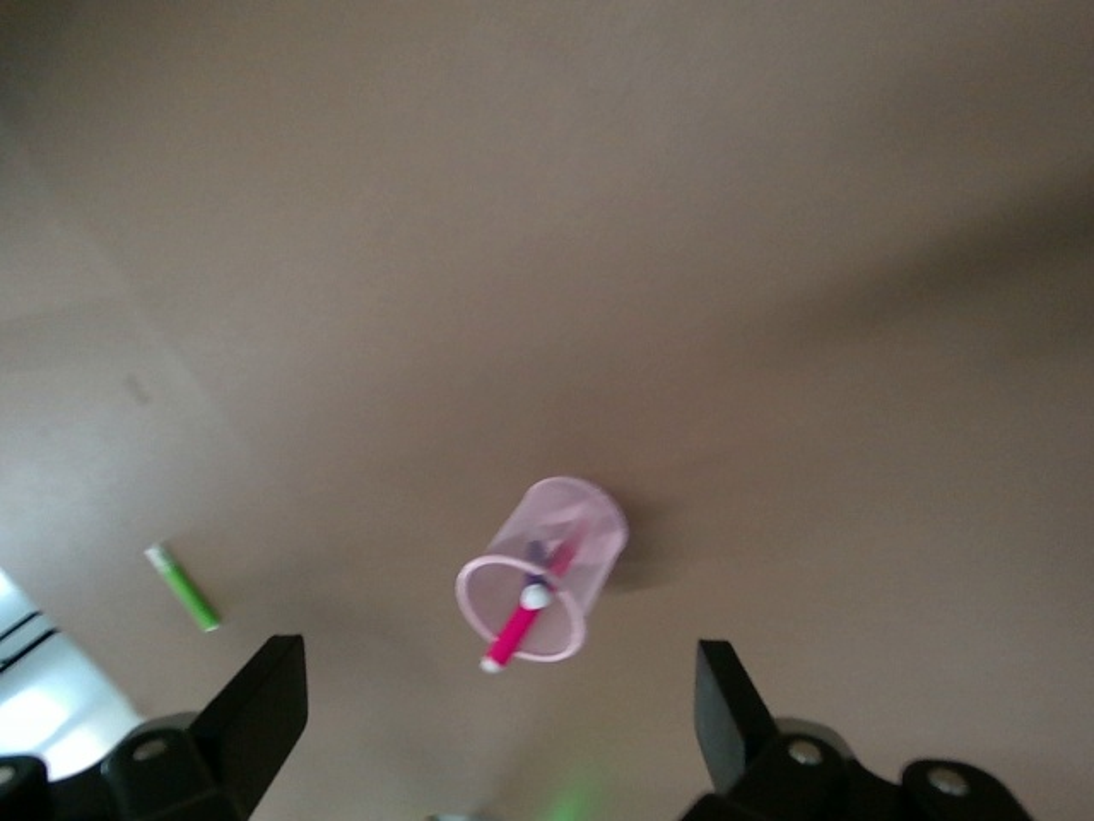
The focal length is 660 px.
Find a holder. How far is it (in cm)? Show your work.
Location: (583, 522)
Endpoints: (491, 540), (598, 589)
Apparent size = √((598 - 491)² + (589 - 540)²) = 118 px
True size ≈ 8.3 cm
Depth = focal length · true size / apparent size = 660 · 8.3 / 118 = 46.4 cm
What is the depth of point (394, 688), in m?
0.749
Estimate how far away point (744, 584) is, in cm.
46.8
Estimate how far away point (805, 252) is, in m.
0.345
